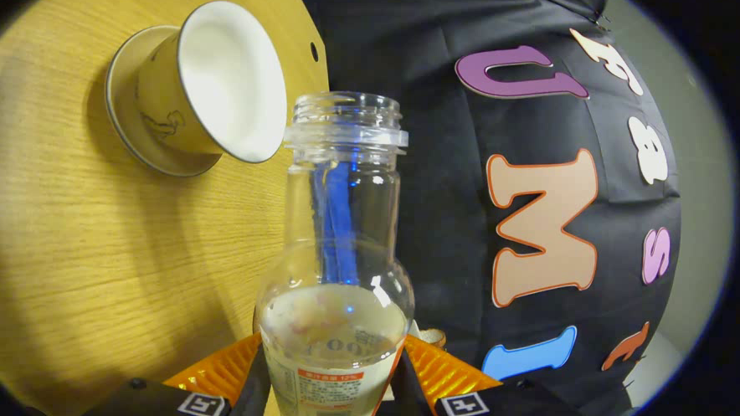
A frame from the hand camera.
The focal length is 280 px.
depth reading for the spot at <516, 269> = 52.5 cm
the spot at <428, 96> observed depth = 57.3 cm
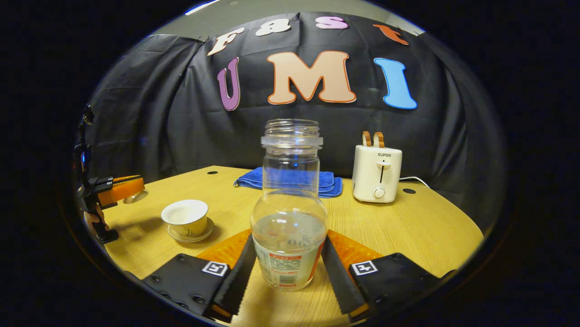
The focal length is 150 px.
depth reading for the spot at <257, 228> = 9.1 cm
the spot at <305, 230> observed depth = 8.7 cm
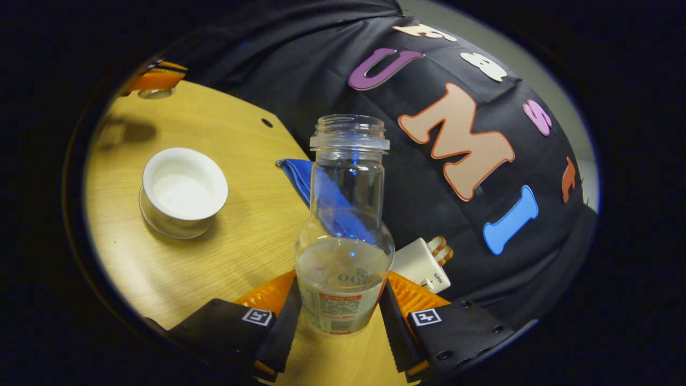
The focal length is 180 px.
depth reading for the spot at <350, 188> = 8.5 cm
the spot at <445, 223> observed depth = 48.3 cm
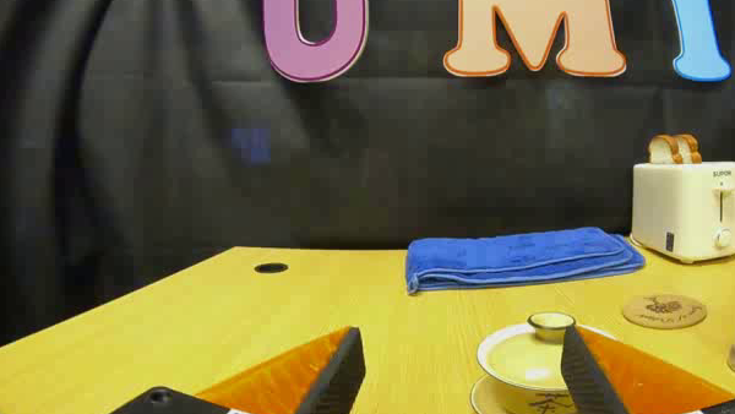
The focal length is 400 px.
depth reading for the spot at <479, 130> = 63.9 cm
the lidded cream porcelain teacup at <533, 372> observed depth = 18.5 cm
